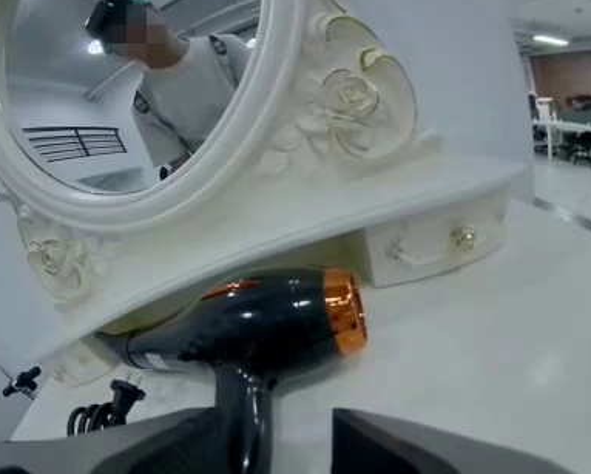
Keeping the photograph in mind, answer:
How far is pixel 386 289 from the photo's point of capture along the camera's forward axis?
0.224 m

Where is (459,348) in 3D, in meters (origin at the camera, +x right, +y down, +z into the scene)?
(0.128, 0.078, 0.145)

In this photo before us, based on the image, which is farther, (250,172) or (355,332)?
(250,172)

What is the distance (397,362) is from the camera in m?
0.157

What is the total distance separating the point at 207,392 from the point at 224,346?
0.088 meters

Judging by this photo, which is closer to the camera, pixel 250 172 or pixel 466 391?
pixel 466 391

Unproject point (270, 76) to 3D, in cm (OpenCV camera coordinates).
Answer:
(-2.5, -18.1, 24.5)

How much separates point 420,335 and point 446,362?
0.031 meters

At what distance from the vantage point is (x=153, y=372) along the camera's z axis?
0.216 metres

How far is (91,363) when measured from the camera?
231mm

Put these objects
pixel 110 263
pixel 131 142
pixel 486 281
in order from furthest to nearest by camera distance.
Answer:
pixel 131 142
pixel 110 263
pixel 486 281

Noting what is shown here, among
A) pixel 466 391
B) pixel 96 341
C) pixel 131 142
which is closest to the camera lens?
pixel 466 391

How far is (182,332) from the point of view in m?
0.148

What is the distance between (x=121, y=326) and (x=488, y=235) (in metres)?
0.417

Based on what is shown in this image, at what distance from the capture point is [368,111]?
0.855 feet

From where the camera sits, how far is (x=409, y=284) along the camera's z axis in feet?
0.717

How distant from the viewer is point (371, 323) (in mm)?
196

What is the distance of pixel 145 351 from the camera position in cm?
16.5

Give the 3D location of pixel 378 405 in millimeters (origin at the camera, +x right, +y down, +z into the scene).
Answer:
(62, 116, 133)

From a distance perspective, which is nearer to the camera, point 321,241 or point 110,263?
point 321,241

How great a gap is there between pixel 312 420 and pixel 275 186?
0.842 feet

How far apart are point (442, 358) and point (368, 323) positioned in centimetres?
7.1

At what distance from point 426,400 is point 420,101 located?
0.319 meters
